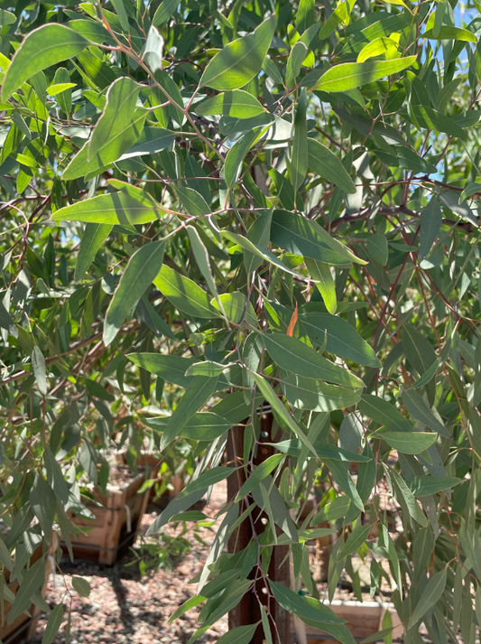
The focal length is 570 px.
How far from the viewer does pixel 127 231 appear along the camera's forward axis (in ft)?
1.66

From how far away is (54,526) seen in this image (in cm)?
145

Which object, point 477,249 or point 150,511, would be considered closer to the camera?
point 477,249

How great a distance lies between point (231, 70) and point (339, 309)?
0.23m

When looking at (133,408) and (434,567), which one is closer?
(434,567)

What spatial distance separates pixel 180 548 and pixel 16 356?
1.24 m

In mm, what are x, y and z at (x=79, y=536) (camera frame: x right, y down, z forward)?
(-718, 960, 2539)

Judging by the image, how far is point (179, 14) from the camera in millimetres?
971

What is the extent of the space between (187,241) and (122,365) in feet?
1.41

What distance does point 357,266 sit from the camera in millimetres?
999

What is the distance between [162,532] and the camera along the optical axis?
7.78 ft

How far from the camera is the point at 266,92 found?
0.71 metres

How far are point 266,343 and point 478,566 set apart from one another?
1.22 feet

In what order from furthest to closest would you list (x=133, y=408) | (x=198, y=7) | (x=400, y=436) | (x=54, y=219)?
(x=133, y=408), (x=198, y=7), (x=400, y=436), (x=54, y=219)

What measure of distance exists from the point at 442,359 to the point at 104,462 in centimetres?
107

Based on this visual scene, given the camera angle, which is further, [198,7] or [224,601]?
[198,7]

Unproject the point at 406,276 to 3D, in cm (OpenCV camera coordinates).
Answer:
(21, -6, 71)

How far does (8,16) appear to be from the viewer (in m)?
0.45

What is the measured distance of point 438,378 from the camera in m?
0.75

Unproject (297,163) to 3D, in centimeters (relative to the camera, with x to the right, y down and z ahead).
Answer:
(4, -11, 38)

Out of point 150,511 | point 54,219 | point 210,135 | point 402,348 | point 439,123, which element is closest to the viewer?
point 54,219

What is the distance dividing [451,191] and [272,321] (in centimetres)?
31

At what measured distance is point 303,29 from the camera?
585mm
